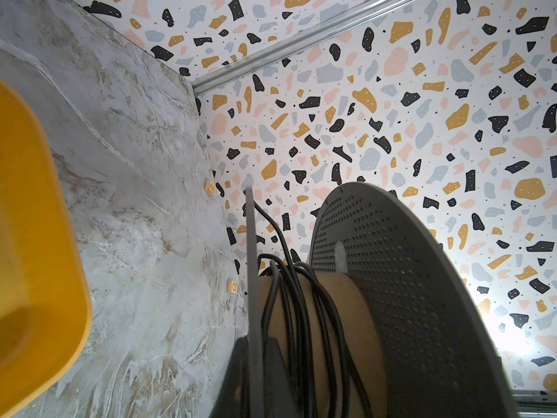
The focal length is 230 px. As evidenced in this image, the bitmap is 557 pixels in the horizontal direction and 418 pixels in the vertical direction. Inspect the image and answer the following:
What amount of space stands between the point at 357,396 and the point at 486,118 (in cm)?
78.4

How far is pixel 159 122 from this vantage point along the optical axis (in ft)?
1.561

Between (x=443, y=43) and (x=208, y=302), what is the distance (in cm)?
81.0

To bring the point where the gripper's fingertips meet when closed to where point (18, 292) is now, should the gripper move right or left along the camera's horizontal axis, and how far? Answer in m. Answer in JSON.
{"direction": "left", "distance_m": 0.243}

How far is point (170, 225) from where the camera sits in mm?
445

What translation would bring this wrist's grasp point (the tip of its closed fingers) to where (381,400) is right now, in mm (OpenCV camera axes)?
(54, 25, 14)

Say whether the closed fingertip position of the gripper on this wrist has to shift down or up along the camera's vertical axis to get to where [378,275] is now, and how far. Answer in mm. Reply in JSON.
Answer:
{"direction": "up", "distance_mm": 25}

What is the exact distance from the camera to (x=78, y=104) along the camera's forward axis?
1.010 ft

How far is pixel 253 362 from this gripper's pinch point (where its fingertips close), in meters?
0.028

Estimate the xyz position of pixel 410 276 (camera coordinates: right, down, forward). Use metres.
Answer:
(0.051, 0.025, 0.095)

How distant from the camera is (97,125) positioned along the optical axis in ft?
1.083

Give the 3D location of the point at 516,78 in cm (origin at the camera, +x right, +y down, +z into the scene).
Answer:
(56.2, -29.0, 62.6)

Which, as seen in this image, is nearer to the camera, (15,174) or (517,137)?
(15,174)

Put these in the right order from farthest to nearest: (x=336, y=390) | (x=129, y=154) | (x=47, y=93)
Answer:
1. (x=129, y=154)
2. (x=47, y=93)
3. (x=336, y=390)

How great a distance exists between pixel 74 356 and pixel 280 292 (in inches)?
7.98

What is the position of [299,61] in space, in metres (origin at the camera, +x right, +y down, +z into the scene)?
(0.054, -0.376, 0.670)

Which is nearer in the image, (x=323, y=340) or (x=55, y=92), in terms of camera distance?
(x=323, y=340)

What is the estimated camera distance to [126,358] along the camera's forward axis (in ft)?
0.973

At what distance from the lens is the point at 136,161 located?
0.390 m

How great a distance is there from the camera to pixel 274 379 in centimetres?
6.9

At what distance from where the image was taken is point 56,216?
20.2 cm

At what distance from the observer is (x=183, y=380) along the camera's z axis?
0.391 m

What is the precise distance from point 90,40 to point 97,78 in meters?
0.056

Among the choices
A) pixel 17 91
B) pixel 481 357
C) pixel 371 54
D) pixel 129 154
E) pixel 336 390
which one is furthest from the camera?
pixel 371 54

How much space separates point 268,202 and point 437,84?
1.712 ft

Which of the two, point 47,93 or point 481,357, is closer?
point 481,357

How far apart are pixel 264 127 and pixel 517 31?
0.616m
